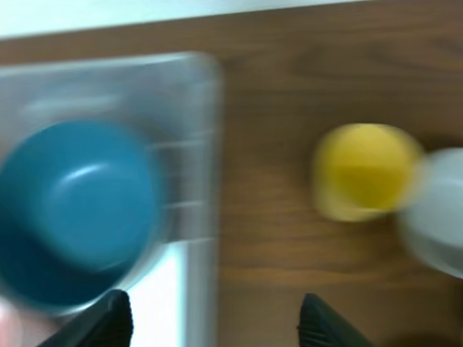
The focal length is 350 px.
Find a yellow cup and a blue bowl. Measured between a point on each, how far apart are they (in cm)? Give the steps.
Yellow cup: pixel (368, 155), depth ≈ 32.0 cm
Blue bowl: pixel (73, 216), depth ≈ 36.3 cm
Difference in the image plane ≈ 29.3 cm
Depth difference = 36.3 - 32.0 = 4.3 cm
Distance = sqrt(difference in the image plane^2 + depth difference^2) = sqrt(29.3^2 + 4.3^2) = 29.6 cm
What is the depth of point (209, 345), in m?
0.334
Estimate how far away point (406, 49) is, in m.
0.408
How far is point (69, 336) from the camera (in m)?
0.066
